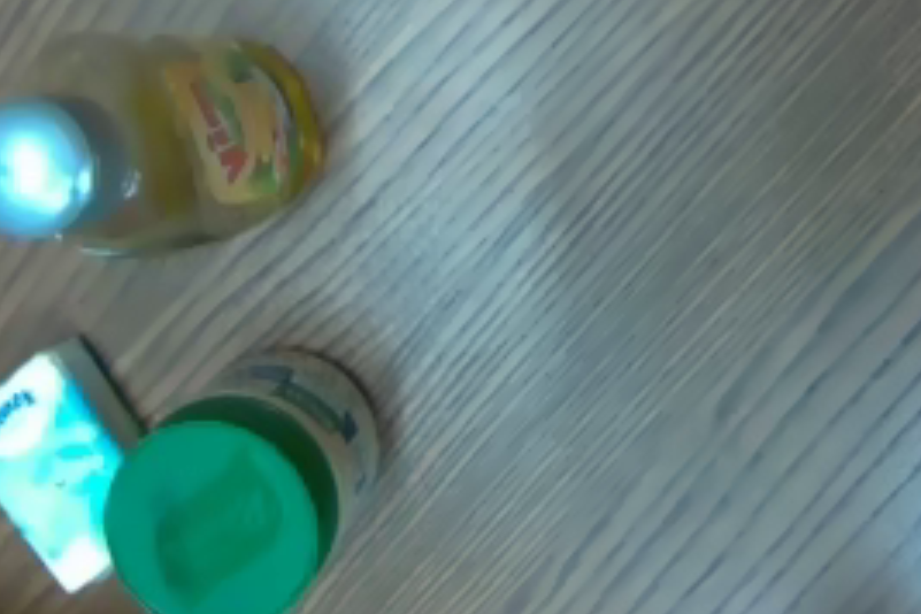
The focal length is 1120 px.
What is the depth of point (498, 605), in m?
0.398
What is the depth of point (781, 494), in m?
0.379
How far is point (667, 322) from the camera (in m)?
0.381
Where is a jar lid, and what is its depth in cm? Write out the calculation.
Location: (215, 543)
Opposite edges: (136, 451), (292, 607)
Apparent size = √((292 − 136)² + (607 − 451)²) = 221 px
Physical size ≈ 6.4 cm
Distance = focal length × physical size ÷ apparent size = 1120 × 6.4 ÷ 221 = 32.4 cm
